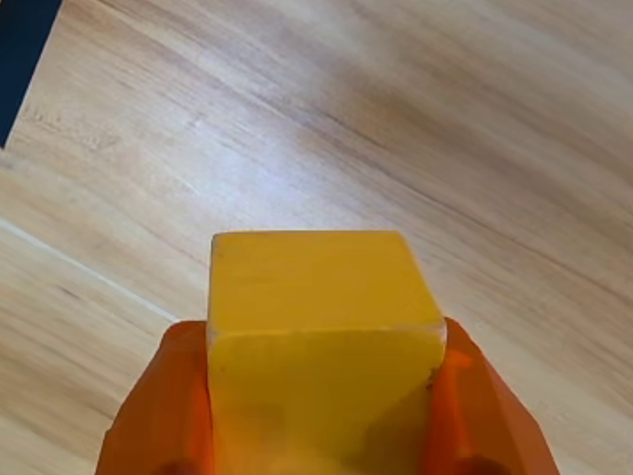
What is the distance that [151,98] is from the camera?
25.5cm

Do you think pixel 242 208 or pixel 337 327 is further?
pixel 242 208

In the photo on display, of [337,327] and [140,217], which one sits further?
[140,217]

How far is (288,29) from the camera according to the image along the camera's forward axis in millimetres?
244

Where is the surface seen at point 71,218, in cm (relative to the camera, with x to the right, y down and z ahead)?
(-9.7, -0.7, 27.3)

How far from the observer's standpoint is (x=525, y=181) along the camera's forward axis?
0.836ft

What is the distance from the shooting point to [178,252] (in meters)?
0.274

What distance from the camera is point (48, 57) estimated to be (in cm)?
25.4

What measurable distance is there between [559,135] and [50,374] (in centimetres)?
22.9

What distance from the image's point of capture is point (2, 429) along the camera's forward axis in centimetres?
31.1

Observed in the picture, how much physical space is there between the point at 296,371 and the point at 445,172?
0.158 meters

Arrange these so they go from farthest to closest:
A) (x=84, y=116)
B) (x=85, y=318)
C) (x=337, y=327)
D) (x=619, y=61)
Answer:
1. (x=85, y=318)
2. (x=84, y=116)
3. (x=619, y=61)
4. (x=337, y=327)

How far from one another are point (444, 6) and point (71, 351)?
20.2 centimetres

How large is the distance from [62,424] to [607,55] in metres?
0.265

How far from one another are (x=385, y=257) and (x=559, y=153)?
14.2cm

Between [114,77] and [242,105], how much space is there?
0.048m

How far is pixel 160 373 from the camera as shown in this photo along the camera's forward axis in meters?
0.118

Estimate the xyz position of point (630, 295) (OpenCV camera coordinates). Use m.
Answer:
(0.118, 0.022, 0.266)

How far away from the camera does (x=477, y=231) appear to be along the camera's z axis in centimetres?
26.2

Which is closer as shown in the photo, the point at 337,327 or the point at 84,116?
the point at 337,327

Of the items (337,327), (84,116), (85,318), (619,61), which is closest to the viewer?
(337,327)

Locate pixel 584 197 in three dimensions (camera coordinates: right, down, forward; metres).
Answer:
(0.095, -0.014, 0.255)

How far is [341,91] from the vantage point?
250mm
